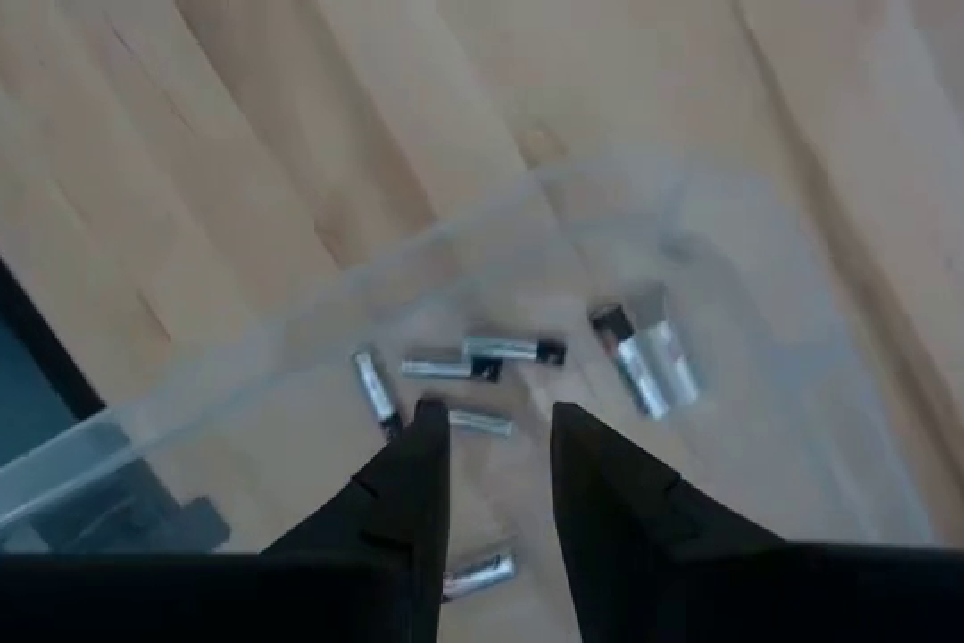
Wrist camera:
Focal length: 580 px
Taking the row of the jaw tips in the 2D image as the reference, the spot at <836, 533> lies below it.
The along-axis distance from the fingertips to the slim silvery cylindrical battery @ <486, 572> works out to 121 mm.
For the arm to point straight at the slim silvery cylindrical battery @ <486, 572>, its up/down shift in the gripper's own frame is 151 mm down.
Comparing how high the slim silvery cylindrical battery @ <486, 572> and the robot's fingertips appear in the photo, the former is lower.
